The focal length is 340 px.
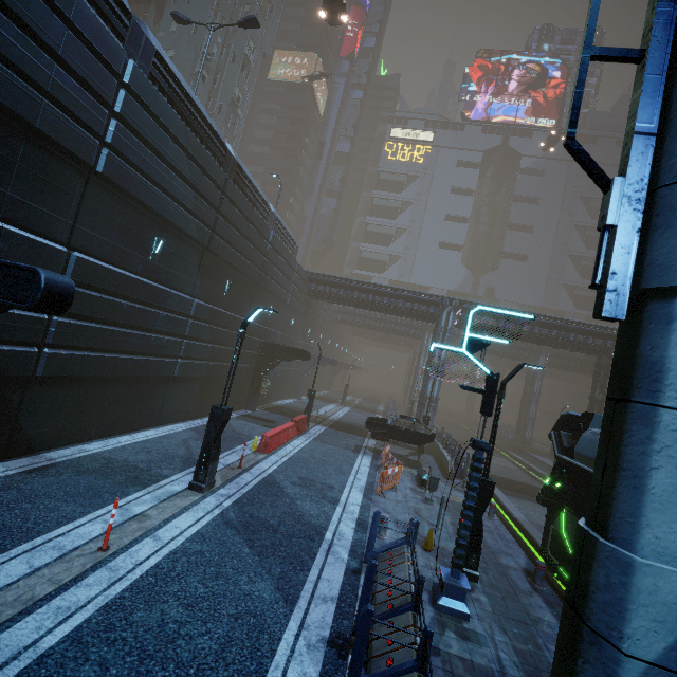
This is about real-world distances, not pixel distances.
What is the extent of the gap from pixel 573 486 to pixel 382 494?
21.1ft

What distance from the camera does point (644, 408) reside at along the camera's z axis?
264 centimetres

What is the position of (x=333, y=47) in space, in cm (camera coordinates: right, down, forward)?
(-93, -5704, 6625)

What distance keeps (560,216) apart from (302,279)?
62.4 m

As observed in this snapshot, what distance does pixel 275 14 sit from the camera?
44.9 metres

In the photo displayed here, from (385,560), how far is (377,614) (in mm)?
1696

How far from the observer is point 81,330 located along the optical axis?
10258mm

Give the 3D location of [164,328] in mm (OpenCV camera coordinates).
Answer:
(-7092, -410, 13797)

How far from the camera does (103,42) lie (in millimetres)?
9062

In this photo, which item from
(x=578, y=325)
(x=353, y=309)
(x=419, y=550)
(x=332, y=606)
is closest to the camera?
(x=332, y=606)

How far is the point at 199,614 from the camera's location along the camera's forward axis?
5.59m

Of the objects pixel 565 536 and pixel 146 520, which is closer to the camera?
pixel 146 520

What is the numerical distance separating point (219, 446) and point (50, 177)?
851 centimetres

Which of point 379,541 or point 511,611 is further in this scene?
point 379,541

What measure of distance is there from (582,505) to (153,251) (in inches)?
615

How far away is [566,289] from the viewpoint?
65.6 meters

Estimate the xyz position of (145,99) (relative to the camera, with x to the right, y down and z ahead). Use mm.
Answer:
(-6095, -7531, 10688)

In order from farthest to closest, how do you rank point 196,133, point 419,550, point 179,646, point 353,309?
1. point 353,309
2. point 196,133
3. point 419,550
4. point 179,646

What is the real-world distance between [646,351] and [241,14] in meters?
52.1

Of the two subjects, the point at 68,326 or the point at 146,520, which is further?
the point at 68,326

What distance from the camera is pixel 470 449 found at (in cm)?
3597

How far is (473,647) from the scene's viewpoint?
20.5 ft

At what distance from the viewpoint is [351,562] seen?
8086 mm
